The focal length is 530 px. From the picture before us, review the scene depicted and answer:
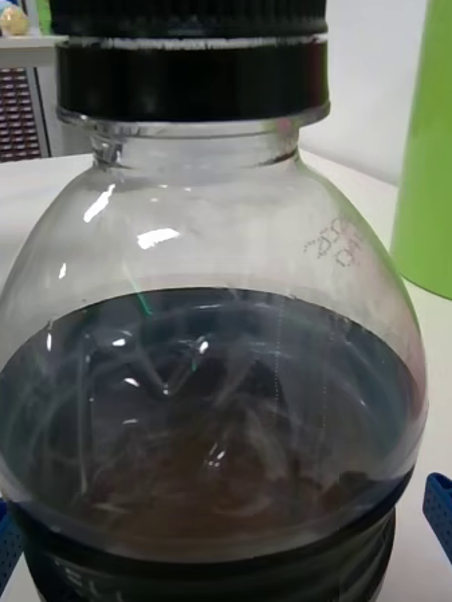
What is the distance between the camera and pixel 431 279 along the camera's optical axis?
0.371m

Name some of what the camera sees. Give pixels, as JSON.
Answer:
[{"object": "bottle", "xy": [205, 423]}]

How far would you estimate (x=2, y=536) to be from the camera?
0.119m

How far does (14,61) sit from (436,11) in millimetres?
1250

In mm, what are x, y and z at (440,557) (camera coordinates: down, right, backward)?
(95, 79, -186)

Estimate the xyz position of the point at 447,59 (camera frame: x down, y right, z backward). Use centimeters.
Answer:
(-14.3, 13.2, -32.5)

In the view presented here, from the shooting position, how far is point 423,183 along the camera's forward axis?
1.186 ft

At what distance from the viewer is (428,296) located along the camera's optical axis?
1.215 ft

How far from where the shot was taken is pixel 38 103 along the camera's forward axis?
10.136 feet

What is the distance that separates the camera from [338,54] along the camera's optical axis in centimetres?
66.6

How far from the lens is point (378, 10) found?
591mm

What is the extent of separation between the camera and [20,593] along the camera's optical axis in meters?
0.174

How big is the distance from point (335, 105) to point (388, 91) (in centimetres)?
9.7
